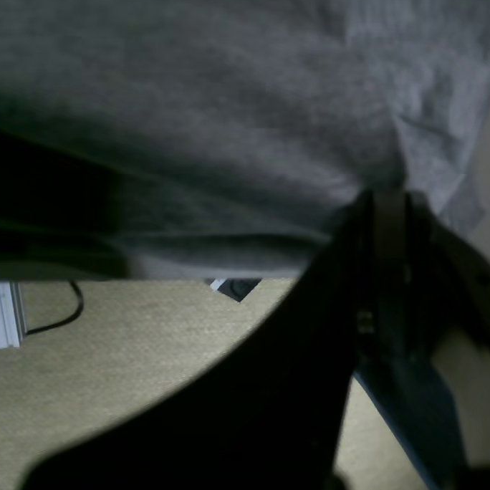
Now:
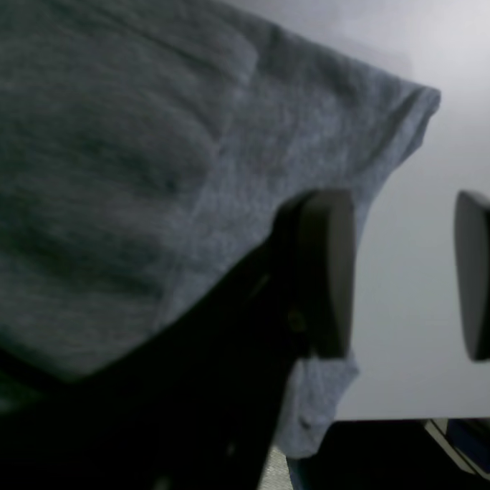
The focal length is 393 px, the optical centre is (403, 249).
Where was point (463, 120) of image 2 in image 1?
out of view
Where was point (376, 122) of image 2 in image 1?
out of view
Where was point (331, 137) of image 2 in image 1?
out of view
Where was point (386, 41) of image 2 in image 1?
out of view
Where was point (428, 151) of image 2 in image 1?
out of view
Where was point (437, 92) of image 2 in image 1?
out of view
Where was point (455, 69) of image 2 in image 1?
out of view
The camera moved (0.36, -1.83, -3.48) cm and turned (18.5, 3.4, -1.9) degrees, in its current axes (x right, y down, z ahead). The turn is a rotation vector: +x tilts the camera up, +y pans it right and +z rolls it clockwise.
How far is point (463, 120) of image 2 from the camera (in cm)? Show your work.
In image 1: out of view, so can't triangulate
Depth by eye ≈ 26.6 cm
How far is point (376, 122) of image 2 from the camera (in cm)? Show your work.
In image 1: out of view, so can't triangulate
Depth by eye ≈ 22.8 cm
